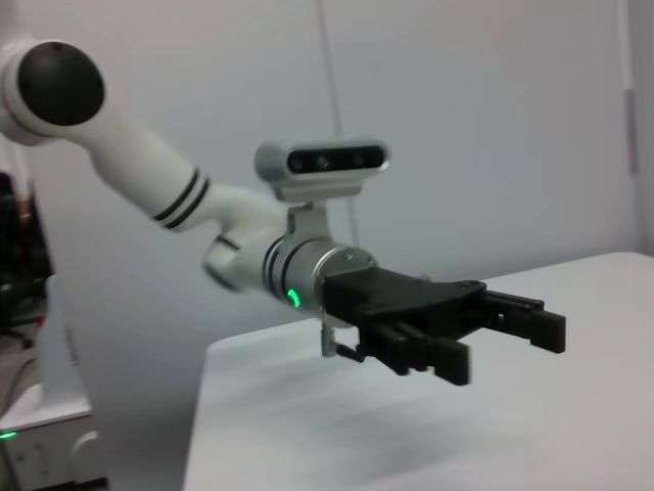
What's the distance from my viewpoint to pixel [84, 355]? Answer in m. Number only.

0.841

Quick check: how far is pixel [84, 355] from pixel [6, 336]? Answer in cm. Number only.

365.8

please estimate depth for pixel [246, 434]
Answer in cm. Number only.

55.0

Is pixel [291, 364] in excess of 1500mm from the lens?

no

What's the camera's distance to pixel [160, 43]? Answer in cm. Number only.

81.5

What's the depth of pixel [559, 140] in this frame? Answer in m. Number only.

0.917

